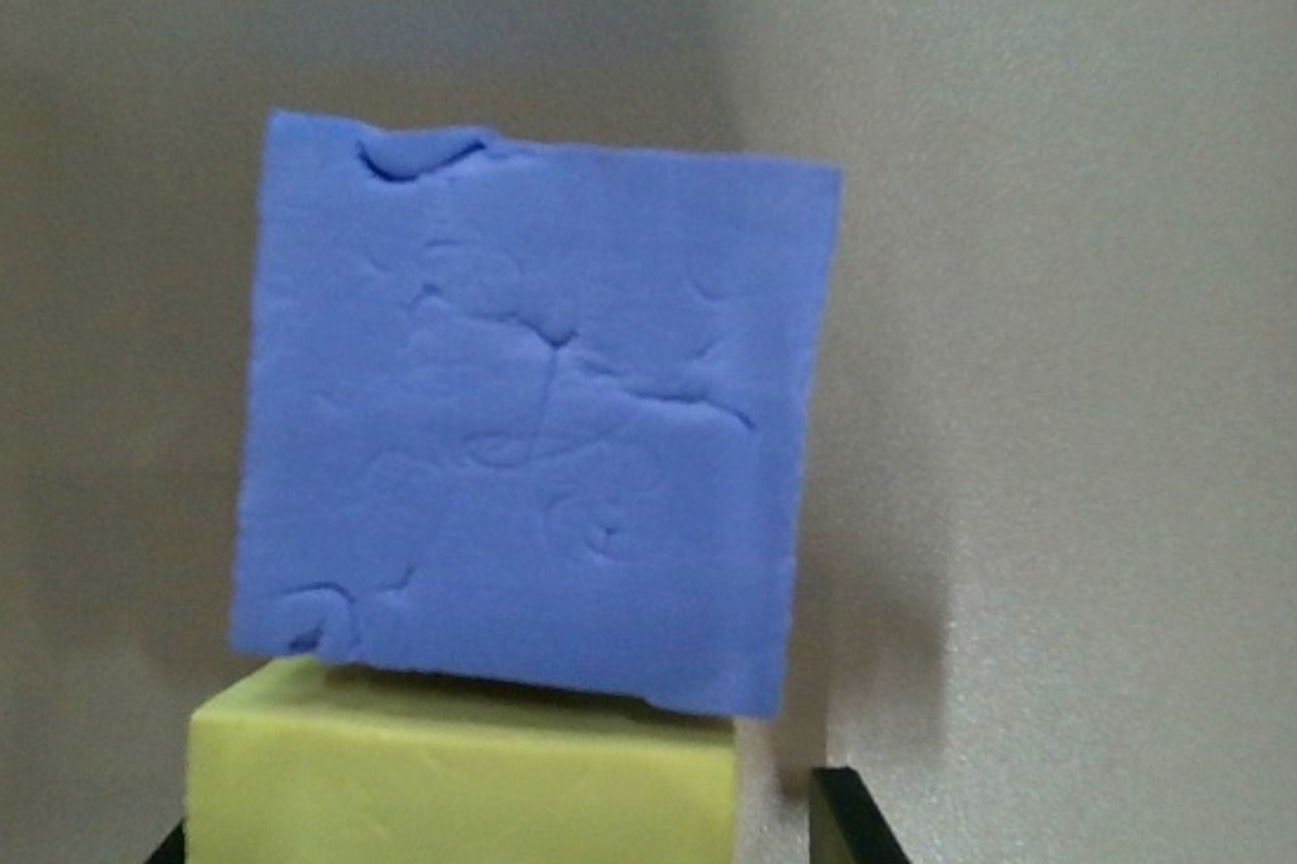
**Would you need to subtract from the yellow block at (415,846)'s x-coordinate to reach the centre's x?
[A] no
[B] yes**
A

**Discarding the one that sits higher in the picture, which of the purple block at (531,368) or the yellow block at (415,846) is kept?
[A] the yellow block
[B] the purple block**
A

